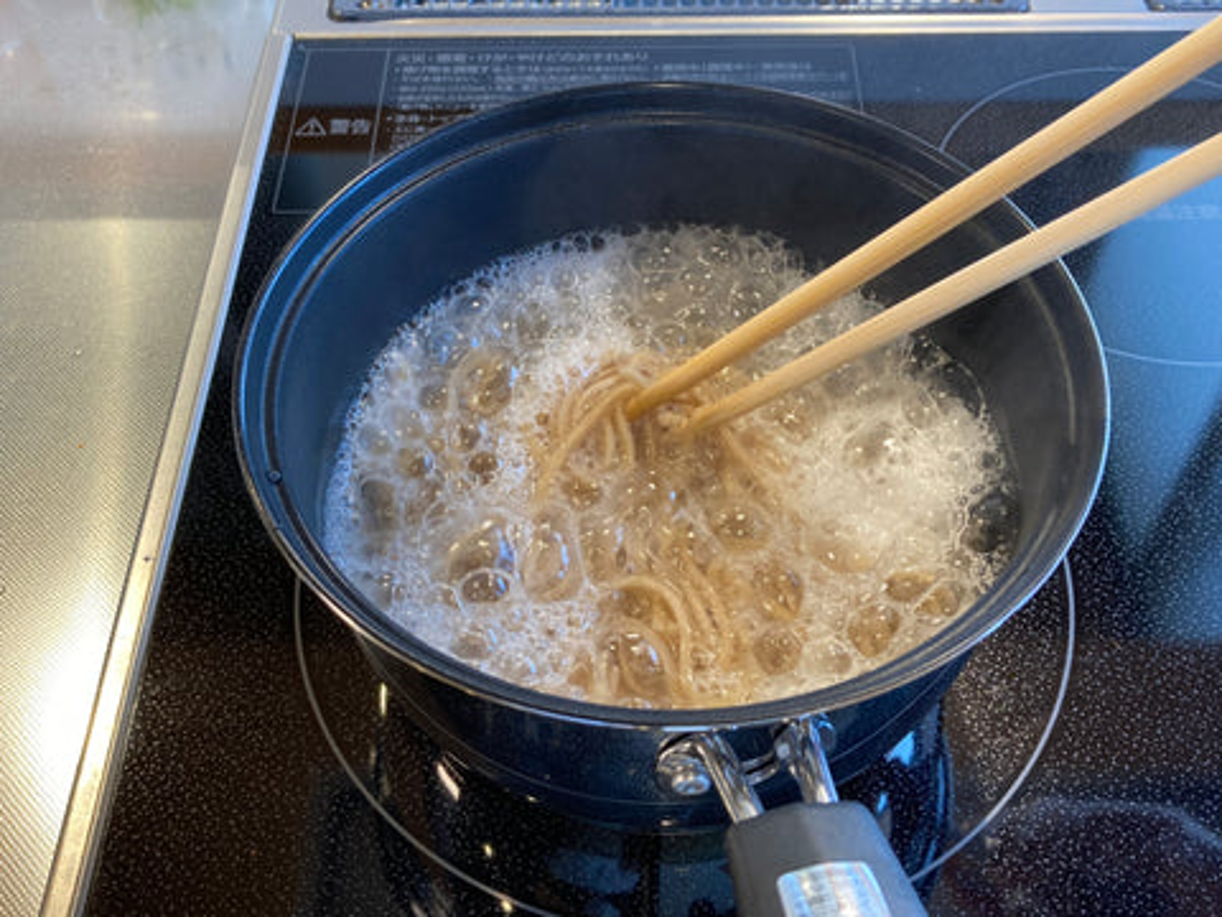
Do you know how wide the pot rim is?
19.0 centimetres
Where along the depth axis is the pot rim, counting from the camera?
40.0 centimetres
